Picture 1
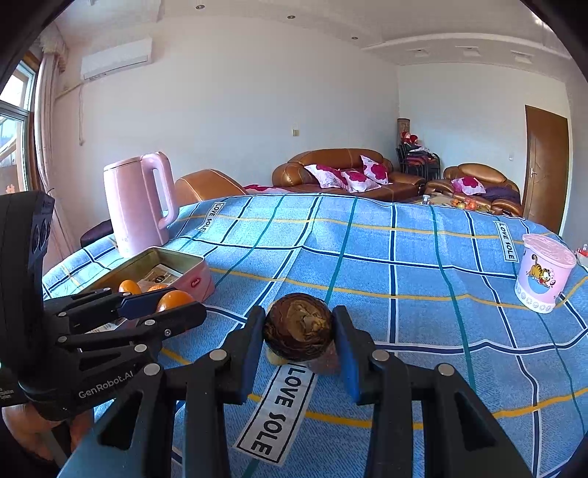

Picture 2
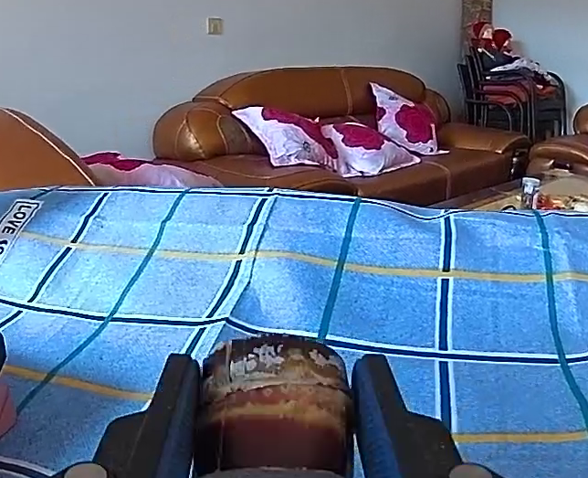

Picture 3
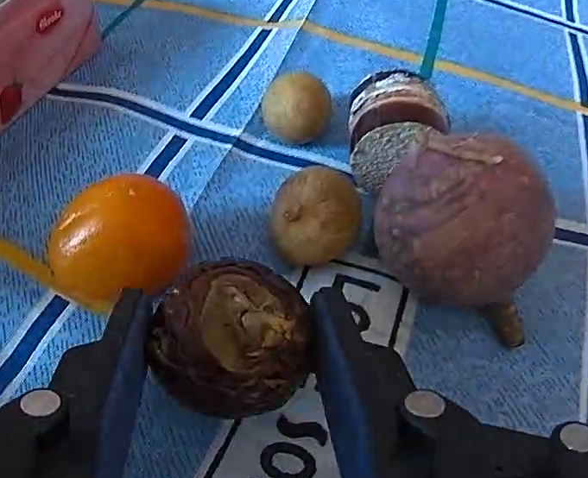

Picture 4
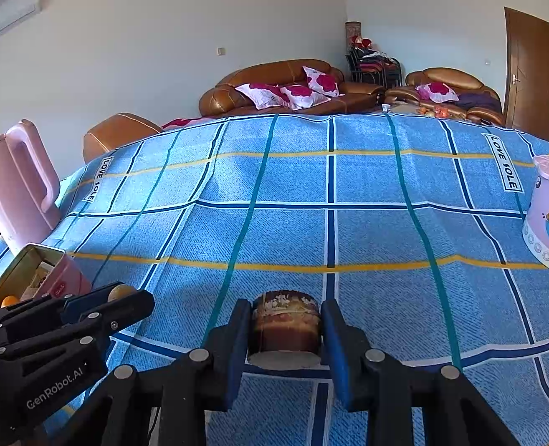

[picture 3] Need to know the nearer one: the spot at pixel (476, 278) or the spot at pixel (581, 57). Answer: The nearer one is the spot at pixel (476, 278).
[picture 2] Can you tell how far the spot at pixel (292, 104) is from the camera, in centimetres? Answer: I'd say 283.0 cm.
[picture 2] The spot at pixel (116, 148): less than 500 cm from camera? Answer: Yes.
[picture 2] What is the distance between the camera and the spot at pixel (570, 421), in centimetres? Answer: 26.1 cm, roughly.
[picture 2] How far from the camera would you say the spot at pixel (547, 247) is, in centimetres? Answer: Roughly 39.8 cm.
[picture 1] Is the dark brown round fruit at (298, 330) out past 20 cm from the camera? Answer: No.
